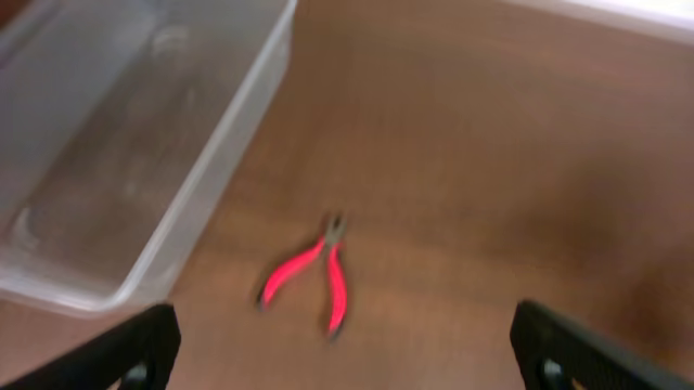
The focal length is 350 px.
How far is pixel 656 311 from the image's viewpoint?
35.7 centimetres

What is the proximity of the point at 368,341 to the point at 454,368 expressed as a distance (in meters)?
0.081

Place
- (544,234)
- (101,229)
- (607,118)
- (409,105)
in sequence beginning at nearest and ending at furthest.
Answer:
(101,229) → (544,234) → (409,105) → (607,118)

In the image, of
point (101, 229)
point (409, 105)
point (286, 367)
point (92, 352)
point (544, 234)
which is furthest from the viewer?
point (409, 105)

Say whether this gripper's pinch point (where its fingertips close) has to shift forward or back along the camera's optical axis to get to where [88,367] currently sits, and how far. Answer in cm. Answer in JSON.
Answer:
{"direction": "back", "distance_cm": 3.2}

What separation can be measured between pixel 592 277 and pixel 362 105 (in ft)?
1.005

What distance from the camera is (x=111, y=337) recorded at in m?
0.071

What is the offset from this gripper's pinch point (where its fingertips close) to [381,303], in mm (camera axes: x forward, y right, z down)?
(230, 32, 66)

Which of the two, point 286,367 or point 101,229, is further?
point 101,229

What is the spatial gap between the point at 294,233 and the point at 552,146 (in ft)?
1.056

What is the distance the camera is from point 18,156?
33.1 centimetres

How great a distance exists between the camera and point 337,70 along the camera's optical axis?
421 millimetres

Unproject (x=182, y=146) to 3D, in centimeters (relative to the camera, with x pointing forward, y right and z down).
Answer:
(35.8, -16.9, -5.0)

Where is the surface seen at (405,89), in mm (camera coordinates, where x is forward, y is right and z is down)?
(423, 68, -128)

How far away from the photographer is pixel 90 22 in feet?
1.266

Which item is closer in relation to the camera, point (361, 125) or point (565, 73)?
point (361, 125)

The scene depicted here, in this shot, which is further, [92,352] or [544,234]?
[544,234]

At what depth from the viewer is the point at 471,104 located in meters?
0.427

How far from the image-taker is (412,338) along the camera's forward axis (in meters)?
0.317

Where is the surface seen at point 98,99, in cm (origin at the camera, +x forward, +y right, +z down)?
(36.6, -26.3, -10.2)

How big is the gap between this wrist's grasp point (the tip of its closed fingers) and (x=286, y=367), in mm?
235

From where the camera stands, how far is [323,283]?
326 millimetres

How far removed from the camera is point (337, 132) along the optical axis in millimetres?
388

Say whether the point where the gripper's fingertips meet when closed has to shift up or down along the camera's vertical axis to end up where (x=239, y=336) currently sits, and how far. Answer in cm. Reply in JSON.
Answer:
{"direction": "down", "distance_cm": 8.7}

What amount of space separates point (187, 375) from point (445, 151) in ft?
1.085

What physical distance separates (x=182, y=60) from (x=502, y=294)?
0.426 meters

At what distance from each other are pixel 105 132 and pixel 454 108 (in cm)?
38.2
